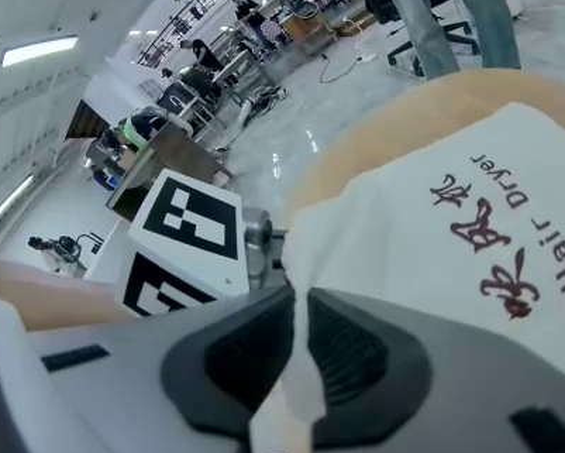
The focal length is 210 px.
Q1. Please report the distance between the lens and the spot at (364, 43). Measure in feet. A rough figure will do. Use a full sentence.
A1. The spot at (364, 43) sits 5 feet from the camera.

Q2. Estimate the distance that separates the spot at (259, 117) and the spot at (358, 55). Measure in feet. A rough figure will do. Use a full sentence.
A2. The straight-line distance between the spot at (259, 117) and the spot at (358, 55) is 4 feet.

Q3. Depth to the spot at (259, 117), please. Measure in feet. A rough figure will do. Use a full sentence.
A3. The spot at (259, 117) has a depth from the camera of 8 feet.

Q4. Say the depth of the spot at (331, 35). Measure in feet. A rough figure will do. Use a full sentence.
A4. The camera sees the spot at (331, 35) at a depth of 8 feet.

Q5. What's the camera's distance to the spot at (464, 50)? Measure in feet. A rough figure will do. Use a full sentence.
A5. The camera is separated from the spot at (464, 50) by 2 feet.

